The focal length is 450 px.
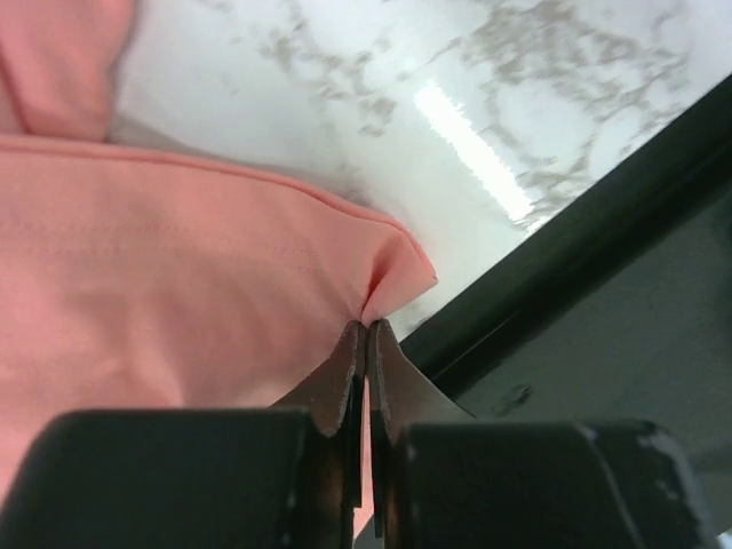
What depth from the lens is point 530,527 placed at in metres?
0.029

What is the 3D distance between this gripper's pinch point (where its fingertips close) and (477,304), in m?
0.038

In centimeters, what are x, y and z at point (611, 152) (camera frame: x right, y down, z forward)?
(7.3, -3.8, 13.6)

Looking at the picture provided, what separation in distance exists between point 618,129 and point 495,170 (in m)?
0.038

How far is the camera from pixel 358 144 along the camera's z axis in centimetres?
13.6

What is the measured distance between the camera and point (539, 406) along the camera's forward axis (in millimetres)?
158

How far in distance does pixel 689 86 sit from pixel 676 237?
0.045 m

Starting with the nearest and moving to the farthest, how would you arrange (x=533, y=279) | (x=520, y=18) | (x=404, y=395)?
(x=404, y=395)
(x=520, y=18)
(x=533, y=279)

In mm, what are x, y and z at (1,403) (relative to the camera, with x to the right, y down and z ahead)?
(-128, 44, 153)

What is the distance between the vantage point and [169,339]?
5.90 inches

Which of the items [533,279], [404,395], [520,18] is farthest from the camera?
[533,279]

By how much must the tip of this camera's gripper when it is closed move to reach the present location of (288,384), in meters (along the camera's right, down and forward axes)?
(-0.027, 0.019, 0.006)

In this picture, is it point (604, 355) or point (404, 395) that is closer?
point (404, 395)

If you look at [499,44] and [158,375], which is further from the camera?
[158,375]

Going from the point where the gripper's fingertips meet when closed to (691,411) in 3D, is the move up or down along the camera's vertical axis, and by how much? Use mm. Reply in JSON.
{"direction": "down", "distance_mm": 29}

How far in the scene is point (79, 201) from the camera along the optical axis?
140mm

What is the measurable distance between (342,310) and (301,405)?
6.9 centimetres

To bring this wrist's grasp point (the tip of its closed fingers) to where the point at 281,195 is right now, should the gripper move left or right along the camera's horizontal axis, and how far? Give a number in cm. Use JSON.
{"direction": "left", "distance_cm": 2.6}

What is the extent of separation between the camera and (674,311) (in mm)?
149

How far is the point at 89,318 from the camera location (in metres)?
0.148

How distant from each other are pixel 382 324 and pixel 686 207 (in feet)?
0.341

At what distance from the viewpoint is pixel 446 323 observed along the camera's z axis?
153 millimetres

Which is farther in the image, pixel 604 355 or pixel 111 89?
pixel 604 355

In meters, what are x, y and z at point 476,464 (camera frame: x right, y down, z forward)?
(0.007, 0.013, 0.031)

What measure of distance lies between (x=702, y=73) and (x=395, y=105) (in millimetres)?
91

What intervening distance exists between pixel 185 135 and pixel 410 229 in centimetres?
7.4

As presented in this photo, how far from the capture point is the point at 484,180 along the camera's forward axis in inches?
5.46
